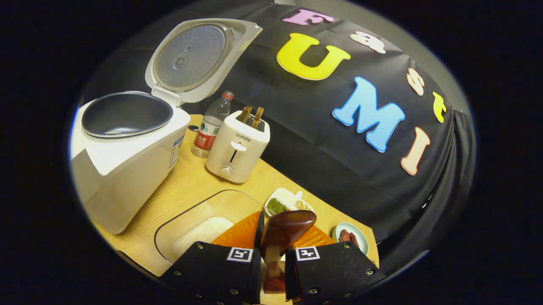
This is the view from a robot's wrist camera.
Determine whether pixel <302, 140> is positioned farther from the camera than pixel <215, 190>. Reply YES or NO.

YES

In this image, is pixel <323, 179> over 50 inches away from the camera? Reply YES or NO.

NO

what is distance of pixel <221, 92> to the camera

23.9 inches

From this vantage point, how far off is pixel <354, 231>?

14.5 inches

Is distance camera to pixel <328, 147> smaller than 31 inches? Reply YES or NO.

YES

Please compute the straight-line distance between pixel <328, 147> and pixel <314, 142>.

2.7 inches

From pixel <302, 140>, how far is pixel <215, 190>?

17.2 inches

